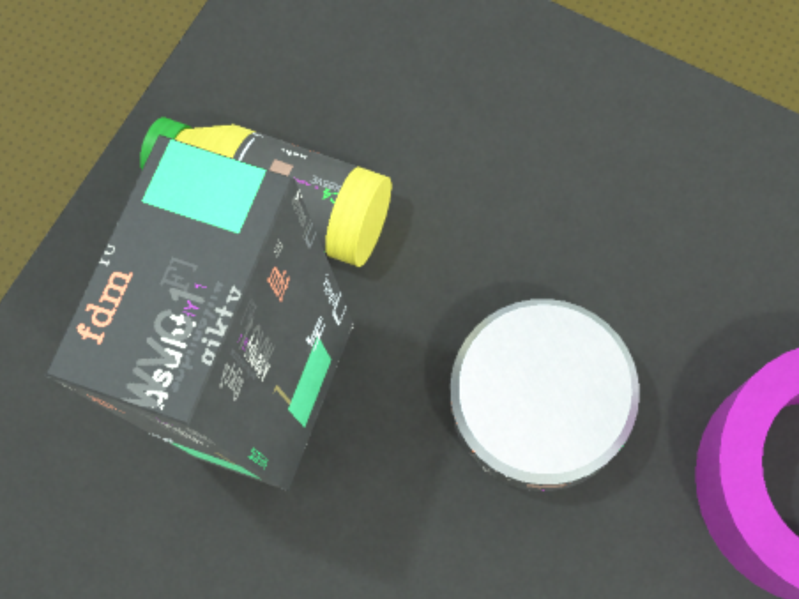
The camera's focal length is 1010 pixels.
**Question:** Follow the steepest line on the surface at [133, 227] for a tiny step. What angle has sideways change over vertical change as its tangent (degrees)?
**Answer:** 90

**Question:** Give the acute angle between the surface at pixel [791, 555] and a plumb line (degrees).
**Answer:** 90

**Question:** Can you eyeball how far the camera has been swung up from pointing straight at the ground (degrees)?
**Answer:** 18

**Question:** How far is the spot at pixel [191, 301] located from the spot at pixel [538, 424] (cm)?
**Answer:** 18.3

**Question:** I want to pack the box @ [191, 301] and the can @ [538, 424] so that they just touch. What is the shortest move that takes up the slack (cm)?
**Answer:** 5.6

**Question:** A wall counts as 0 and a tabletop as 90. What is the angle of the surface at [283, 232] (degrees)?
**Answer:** 0

